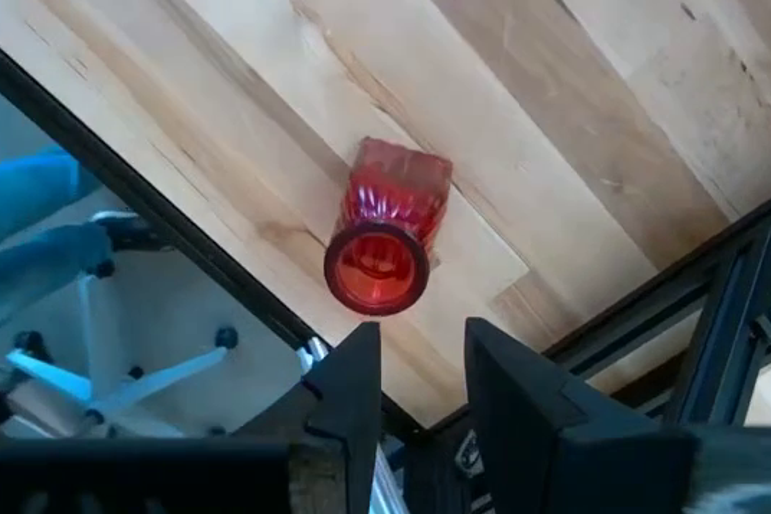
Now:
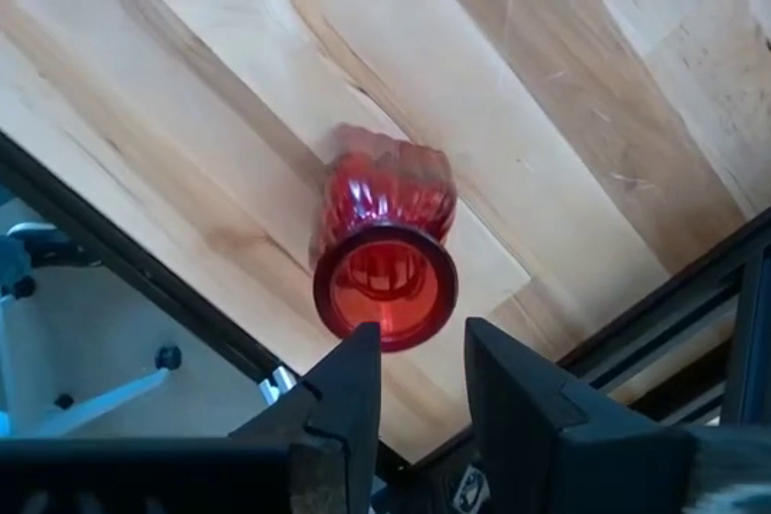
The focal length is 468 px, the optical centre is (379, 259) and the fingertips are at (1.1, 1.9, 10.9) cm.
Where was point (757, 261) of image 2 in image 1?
[729, 260]
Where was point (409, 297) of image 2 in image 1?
[399, 277]
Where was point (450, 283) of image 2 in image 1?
[424, 267]
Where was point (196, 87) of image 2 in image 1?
[251, 108]
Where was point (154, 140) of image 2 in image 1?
[219, 151]
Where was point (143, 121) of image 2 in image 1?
[210, 136]
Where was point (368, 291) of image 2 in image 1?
[370, 271]
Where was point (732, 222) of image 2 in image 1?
[717, 225]
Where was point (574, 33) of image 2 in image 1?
[563, 60]
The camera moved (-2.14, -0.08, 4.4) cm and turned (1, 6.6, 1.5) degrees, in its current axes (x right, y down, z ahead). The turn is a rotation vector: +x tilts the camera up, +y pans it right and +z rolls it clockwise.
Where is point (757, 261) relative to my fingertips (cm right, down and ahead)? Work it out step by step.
Match in image 1: (729, 260)
Lens distortion: small
With the camera's turn undone = (729, 260) rotated by (-1, -6.6, -1.5) degrees = (651, 260)
Parallax in x = 651 - 757 = -106 px
Pixels from centre = 651 - 379 = 272 px
Depth = (focal length * move right - pixels from centre * move ahead) / parallax = (468 * (-2.14) - 272 * 4.4) / (-106) = (-1001.52 - 1196.8) / (-106) = -2198.32 / (-106) = 20.7 cm
Right of the camera ≈ 16.9 cm
Down from the camera ≈ 0.1 cm
Offset = (right, down, depth) - fingertips = (16.9, 0.1, 20.7) - (1.1, 1.9, 10.9) = (15.8, -1.8, 9.8) cm
Is that point where the fingertips would close? no
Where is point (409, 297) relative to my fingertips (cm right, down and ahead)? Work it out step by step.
Match in image 1: (399, 277)
Lens distortion: small
With the camera's turn undone = (399, 277) rotated by (-1, -6.6, -1.5) degrees = (346, 285)
Parallax in x = 346 - 409 = -63 px
Pixels from centre = 346 - 379 = -33 px
Depth = (focal length * move right - pixels from centre * move ahead) / parallax = (468 * (-2.14) - (-33) * 4.4) / (-63) = (-1001.52 - (-145.2)) / (-63) = -856.32 / (-63) = 13.6 cm
Right of the camera = (x - centre x) * depth / focal length = (409 - 379) * 13.6 / 468 = 0.9 cm
Down from the camera = (y - centre y) * depth / focal length = (297 - 259) * 13.6 / 468 = 1.1 cm
Offset = (right, down, depth) - fingertips = (0.9, 1.1, 13.6) - (1.1, 1.9, 10.9) = (-0.2, -0.8, 2.7) cm
Is that point where the fingertips would close? no
